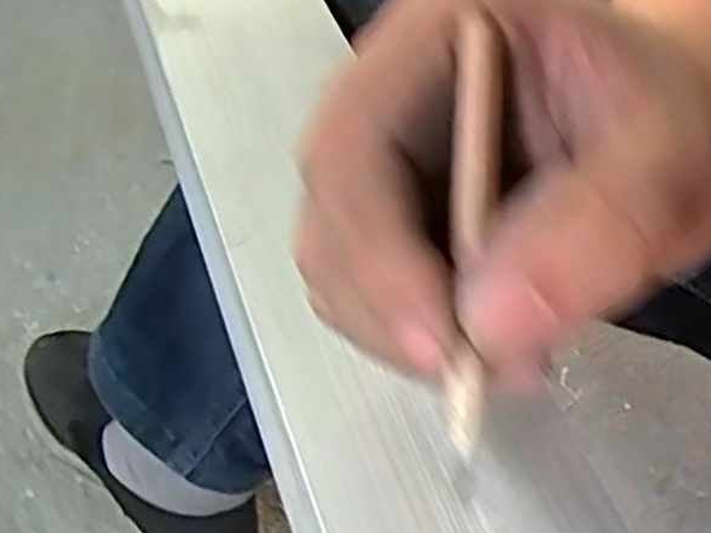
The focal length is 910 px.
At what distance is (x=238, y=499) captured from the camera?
64.5cm

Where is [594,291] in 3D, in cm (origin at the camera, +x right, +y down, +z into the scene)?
(4.0, 0.4, 14.9)

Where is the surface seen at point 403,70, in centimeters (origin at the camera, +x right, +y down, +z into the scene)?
(0.9, -3.4, 15.9)

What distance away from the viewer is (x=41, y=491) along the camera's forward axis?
74.2 cm

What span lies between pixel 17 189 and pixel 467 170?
91.1cm

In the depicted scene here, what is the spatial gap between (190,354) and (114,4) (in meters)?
0.722

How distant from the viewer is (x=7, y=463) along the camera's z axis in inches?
29.88

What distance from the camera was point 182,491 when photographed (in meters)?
0.632

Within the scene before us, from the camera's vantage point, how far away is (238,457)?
59.5 centimetres

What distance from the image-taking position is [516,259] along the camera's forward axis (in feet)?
0.491

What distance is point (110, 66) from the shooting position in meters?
1.156

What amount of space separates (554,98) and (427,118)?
0.028 metres

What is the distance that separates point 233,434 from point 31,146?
619mm

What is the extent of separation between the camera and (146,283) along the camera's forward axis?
58.4cm

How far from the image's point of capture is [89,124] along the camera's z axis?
44.17 inches

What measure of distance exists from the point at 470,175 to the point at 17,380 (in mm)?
721

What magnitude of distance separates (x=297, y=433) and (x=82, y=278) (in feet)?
2.351

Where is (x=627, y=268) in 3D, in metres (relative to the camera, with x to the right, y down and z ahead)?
(0.046, 0.000, 0.148)
